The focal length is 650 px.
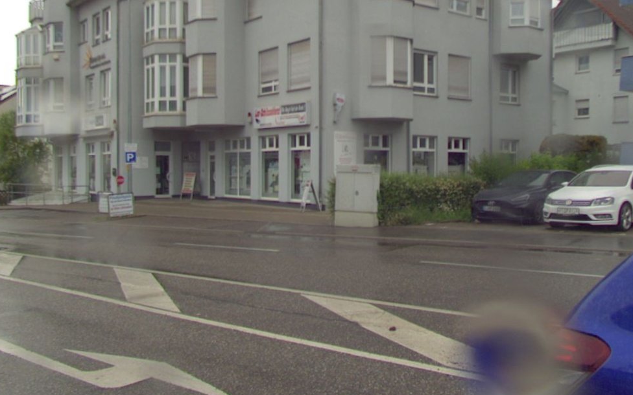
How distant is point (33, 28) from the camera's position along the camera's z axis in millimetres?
34969

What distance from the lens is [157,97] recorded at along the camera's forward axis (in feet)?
89.0

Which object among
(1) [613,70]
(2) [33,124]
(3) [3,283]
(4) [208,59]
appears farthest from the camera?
(1) [613,70]

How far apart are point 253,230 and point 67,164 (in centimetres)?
2110

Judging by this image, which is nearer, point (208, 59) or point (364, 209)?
point (364, 209)

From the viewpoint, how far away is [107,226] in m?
20.1

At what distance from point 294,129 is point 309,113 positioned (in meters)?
1.06

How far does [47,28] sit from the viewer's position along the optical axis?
33003mm

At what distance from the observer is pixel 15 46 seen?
1367 inches

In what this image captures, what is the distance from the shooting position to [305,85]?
22.8 meters

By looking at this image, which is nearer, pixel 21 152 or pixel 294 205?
pixel 294 205

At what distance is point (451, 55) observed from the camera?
2560 centimetres

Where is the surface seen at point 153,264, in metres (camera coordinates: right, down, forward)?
(-2.72, 1.08, 10.85)

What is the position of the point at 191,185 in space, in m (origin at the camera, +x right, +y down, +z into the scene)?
(-5.56, -0.53, 28.71)

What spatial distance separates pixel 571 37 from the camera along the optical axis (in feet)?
128

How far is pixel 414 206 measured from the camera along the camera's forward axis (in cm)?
1739

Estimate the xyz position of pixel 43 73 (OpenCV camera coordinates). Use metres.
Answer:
(-14.41, -6.35, 33.86)

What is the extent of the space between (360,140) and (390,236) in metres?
6.75

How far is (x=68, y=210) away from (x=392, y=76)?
14905 mm

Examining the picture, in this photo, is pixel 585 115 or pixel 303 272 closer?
pixel 303 272

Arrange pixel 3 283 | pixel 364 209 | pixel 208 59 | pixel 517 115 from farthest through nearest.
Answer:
pixel 517 115, pixel 208 59, pixel 364 209, pixel 3 283

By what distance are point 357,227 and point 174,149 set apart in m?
15.7

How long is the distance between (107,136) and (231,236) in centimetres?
1521
